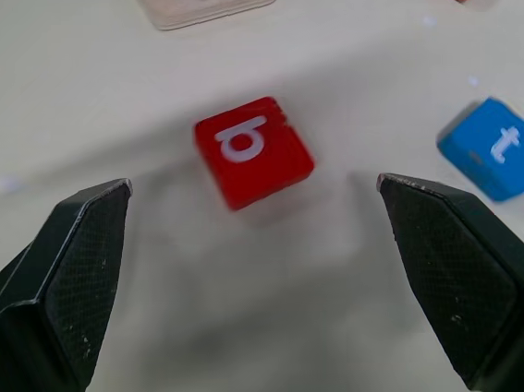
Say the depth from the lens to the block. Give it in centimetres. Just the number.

11.8

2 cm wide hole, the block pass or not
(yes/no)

no

